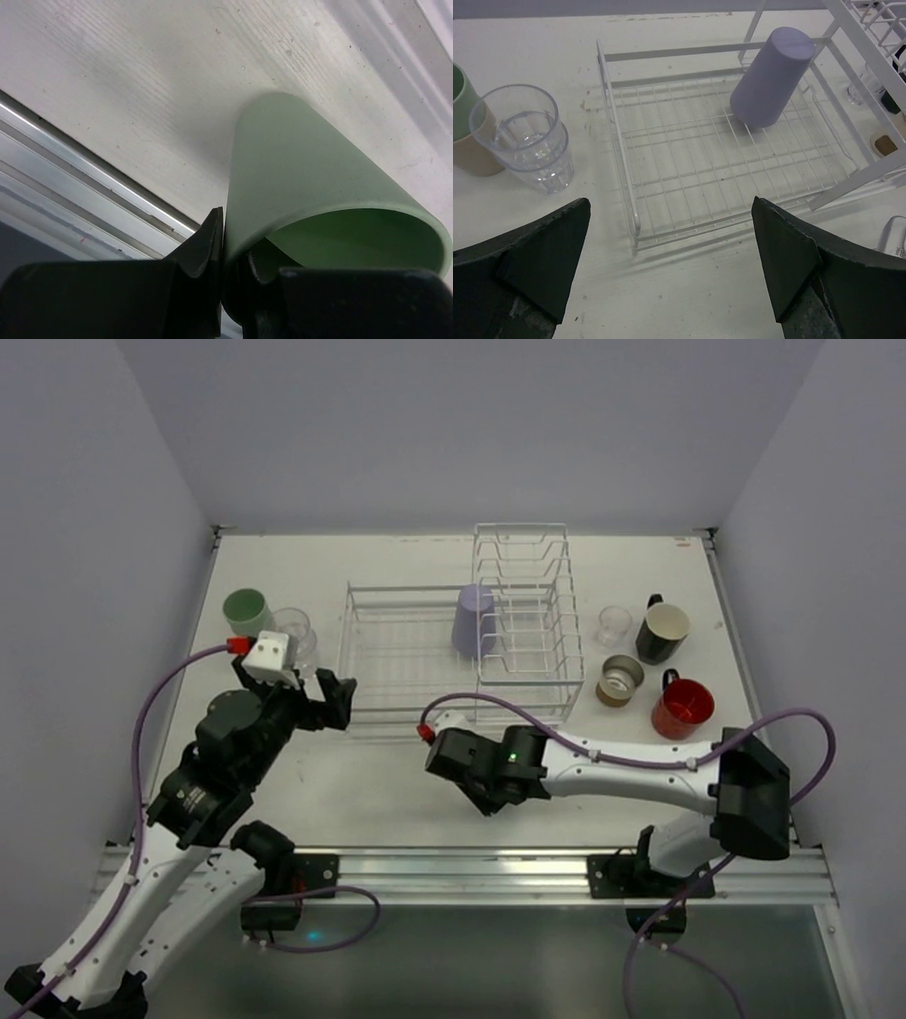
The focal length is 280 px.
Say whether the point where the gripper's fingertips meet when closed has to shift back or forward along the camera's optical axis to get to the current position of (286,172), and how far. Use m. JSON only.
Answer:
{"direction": "back", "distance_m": 0.045}

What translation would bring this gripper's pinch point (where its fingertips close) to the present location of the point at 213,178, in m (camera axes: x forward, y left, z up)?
(0.077, 0.014, 0.014)

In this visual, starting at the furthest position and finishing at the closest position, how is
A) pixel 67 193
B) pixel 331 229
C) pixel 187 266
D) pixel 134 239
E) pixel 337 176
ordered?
pixel 134 239 → pixel 67 193 → pixel 331 229 → pixel 337 176 → pixel 187 266

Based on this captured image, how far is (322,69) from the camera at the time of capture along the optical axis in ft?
0.65

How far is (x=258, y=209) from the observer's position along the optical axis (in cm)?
9.3

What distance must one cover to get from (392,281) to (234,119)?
0.601 feet

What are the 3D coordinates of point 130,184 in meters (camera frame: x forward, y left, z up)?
(0.221, 0.081, -0.009)

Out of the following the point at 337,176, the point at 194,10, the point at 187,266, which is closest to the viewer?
the point at 187,266

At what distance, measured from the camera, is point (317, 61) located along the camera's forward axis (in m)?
0.20

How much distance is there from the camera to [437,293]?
0.03m

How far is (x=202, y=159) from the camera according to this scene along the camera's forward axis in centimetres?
21.8

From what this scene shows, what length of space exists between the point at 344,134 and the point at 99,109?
185mm

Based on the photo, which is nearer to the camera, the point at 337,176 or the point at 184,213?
the point at 337,176

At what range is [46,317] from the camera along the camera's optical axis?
0.098 feet

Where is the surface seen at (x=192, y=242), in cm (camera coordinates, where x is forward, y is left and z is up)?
(9.3, 1.3, -2.3)

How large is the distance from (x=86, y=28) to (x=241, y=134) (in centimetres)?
11.5

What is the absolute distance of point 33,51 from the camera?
6.75 inches

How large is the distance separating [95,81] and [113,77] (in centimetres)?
1.2

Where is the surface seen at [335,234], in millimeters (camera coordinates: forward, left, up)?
(146, -54, -32)

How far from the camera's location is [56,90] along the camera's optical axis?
0.601 feet

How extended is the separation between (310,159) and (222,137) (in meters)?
0.11

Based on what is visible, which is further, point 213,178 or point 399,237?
point 213,178

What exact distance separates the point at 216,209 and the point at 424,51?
0.626 feet

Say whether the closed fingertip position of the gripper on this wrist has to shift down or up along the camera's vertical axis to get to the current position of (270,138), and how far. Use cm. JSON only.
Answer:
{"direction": "up", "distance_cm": 3.5}

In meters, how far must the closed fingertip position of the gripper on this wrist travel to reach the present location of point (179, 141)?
0.08

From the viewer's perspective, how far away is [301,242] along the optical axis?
147 millimetres

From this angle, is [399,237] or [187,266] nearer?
[187,266]
